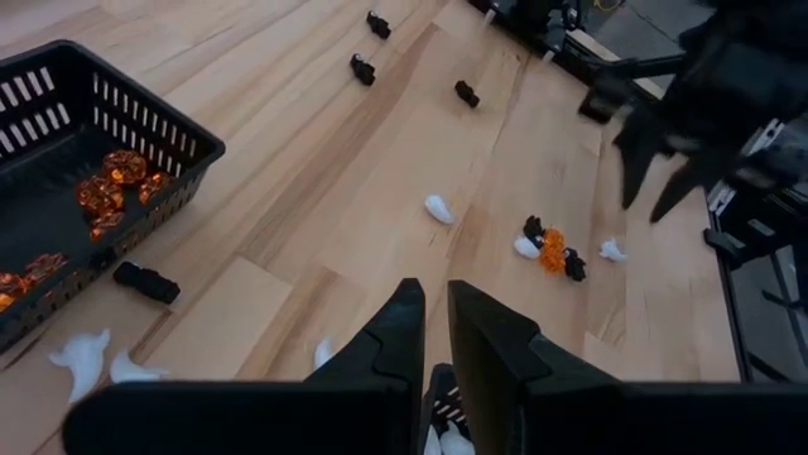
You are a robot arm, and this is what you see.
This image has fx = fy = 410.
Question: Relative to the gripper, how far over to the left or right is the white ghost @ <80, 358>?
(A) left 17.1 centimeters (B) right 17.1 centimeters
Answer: (A)

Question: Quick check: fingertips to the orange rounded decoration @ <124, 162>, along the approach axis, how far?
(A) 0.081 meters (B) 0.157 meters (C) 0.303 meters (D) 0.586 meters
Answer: (B)

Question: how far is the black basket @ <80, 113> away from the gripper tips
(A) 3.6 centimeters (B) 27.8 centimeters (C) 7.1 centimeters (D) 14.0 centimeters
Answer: (B)

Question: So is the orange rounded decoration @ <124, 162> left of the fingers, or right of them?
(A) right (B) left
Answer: (B)

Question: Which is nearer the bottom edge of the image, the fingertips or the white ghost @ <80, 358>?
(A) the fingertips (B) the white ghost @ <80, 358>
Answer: (B)

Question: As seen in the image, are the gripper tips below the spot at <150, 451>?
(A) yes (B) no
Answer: (B)

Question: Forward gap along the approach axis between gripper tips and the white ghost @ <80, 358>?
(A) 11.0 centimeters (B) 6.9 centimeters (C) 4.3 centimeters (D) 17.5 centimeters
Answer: (B)

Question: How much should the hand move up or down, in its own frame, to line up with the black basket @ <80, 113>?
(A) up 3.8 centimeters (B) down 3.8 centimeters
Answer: (A)

